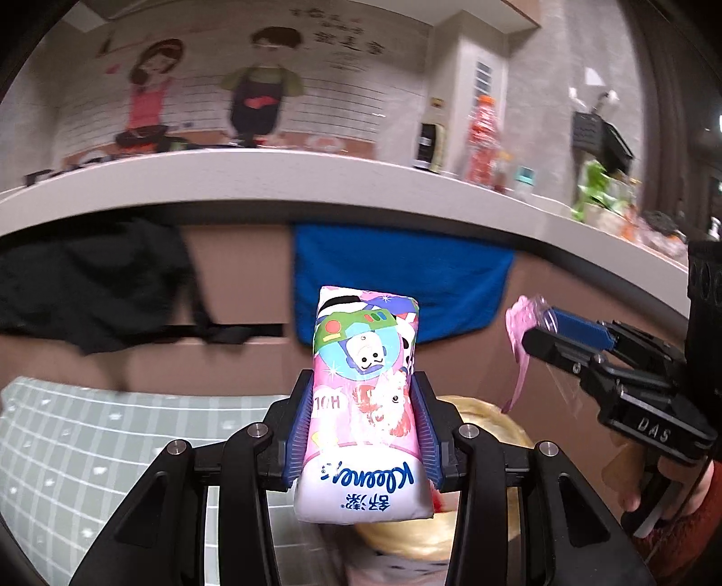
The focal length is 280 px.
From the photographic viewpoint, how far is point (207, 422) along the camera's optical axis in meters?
0.314

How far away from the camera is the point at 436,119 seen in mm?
601

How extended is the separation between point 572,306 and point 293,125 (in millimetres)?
851

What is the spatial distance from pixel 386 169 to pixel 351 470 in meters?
0.291

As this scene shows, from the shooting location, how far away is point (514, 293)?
470 mm

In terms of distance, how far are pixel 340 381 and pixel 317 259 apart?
0.234 m

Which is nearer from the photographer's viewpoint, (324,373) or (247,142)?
(324,373)

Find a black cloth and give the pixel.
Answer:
[90,280]

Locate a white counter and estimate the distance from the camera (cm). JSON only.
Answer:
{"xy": [316, 180], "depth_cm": 26.7}

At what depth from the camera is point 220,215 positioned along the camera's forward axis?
10.59 inches

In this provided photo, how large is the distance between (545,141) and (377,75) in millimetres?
565

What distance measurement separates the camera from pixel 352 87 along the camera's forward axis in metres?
0.689

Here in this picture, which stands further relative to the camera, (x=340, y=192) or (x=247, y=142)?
(x=247, y=142)

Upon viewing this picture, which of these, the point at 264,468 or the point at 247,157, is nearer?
the point at 264,468

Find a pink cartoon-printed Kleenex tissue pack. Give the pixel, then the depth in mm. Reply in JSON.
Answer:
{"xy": [363, 406], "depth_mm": 97}

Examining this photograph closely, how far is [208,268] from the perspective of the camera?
0.954 ft

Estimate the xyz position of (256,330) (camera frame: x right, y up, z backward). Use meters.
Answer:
(-0.140, -0.034, -0.351)

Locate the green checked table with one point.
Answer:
(90, 451)

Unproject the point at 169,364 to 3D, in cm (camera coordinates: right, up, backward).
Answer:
(-27.4, -8.6, -32.2)

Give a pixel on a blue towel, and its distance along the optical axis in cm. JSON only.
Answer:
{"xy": [397, 280], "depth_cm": 36.7}

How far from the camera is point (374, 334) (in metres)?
0.118

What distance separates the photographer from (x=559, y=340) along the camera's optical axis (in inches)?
4.85
